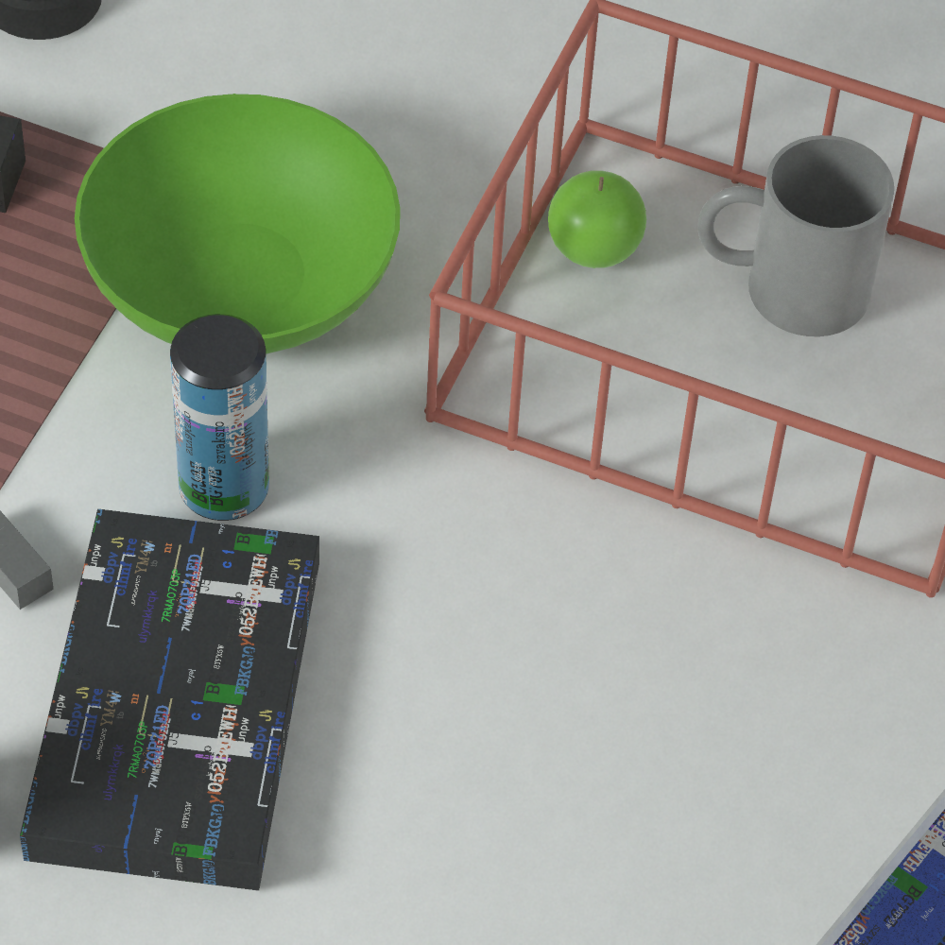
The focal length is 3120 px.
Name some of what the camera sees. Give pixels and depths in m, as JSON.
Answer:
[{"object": "bowl", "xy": [238, 217], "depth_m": 1.952}, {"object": "box", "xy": [173, 700], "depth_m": 1.715}]

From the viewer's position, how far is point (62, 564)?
5.910 ft

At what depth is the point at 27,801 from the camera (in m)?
1.68

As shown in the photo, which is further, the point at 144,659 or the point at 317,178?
the point at 317,178

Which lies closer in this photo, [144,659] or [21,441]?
[144,659]

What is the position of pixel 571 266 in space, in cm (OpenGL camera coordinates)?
(6.2, 12.8, -194.8)

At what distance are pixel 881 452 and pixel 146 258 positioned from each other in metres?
0.49

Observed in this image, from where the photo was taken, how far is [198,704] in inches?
67.50

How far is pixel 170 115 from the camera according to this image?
1933 millimetres

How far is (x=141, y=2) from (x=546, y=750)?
627 millimetres

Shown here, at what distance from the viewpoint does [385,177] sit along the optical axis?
6.254 ft

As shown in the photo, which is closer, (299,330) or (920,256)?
(299,330)

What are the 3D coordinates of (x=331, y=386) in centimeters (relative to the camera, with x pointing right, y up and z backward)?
(-8.5, 5.2, -188.5)

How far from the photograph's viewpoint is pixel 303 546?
1779mm

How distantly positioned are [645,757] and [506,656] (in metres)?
0.10

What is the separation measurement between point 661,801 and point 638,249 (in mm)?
398

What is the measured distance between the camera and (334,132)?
193.4cm

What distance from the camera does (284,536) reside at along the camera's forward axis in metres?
1.78
